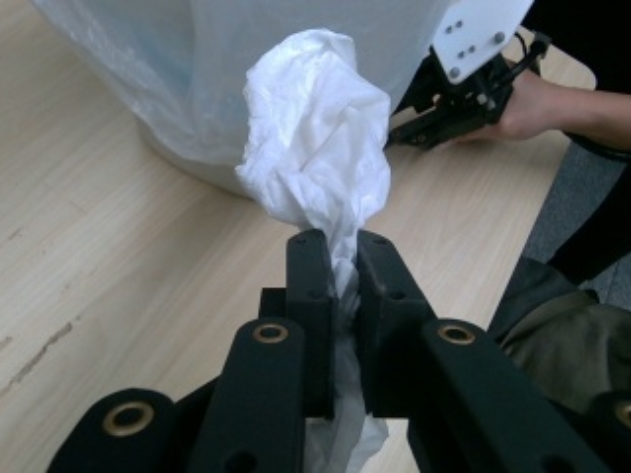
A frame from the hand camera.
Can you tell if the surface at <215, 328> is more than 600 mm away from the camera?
no

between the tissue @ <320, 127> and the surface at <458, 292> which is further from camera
the surface at <458, 292>

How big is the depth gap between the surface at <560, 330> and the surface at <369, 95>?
approximately 328 mm

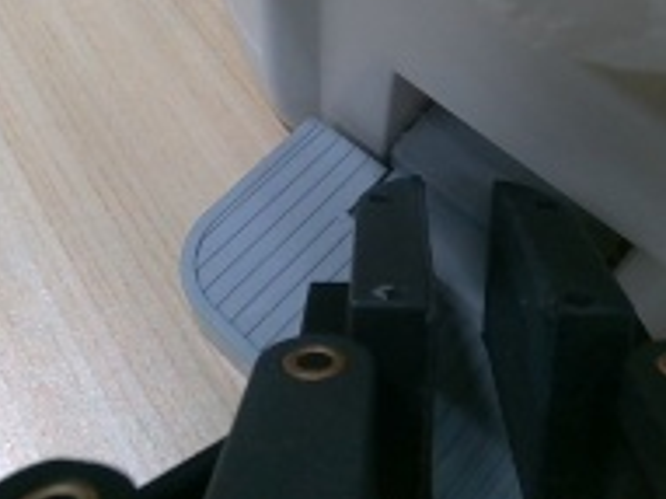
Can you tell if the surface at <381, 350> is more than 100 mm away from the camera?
no

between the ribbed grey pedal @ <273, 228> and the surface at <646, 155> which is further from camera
the ribbed grey pedal @ <273, 228>

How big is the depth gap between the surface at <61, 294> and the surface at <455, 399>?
approximately 28 mm

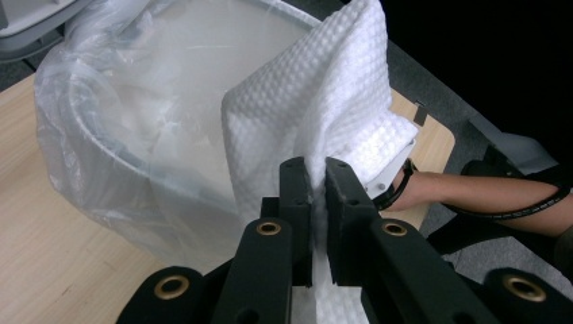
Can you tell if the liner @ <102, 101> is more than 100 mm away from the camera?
yes

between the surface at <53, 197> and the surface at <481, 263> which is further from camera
the surface at <481, 263>

